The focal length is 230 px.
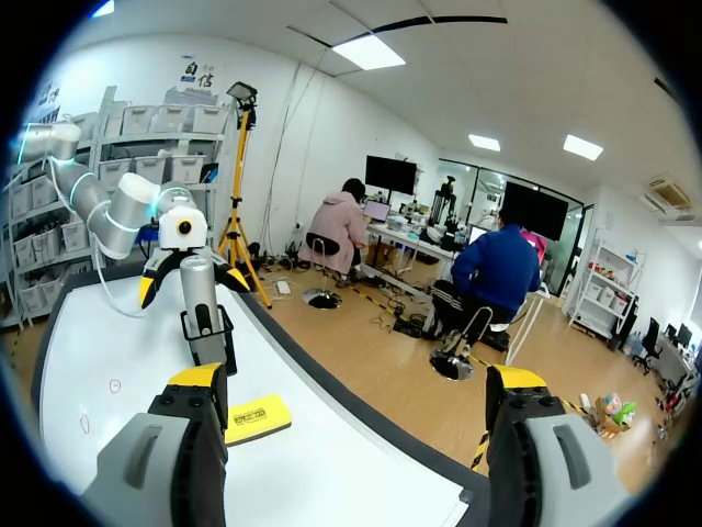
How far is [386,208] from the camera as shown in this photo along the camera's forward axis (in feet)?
7.37

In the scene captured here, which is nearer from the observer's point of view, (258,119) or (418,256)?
(258,119)

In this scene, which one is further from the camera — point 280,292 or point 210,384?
point 280,292

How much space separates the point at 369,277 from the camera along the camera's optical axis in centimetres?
276.0

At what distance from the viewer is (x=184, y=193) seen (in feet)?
1.15

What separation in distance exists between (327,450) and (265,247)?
2811mm

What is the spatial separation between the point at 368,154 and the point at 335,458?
3.90 metres

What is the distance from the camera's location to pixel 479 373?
58.48 inches

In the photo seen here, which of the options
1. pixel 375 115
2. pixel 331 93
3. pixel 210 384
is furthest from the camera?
pixel 375 115

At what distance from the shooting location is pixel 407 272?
3.42 metres

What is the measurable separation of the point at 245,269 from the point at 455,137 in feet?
15.31

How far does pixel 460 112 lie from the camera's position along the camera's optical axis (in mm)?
2803

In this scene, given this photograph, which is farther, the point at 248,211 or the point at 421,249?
the point at 248,211

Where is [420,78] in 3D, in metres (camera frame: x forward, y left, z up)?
(2.131, -0.816, 2.433)

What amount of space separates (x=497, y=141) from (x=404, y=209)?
9.099 ft

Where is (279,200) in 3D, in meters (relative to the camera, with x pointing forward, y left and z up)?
(2.673, 0.964, 0.849)

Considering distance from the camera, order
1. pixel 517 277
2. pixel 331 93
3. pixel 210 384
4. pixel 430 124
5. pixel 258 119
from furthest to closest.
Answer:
pixel 430 124 > pixel 331 93 > pixel 258 119 > pixel 517 277 > pixel 210 384

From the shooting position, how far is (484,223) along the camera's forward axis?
7.709 ft

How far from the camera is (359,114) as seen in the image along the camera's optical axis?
9.942ft

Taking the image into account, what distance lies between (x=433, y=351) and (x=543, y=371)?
1.22 m

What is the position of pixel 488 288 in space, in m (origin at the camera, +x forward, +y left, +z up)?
(1.179, -0.760, -0.111)

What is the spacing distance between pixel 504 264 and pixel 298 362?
3.882 feet

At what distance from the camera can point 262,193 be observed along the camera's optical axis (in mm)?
2473
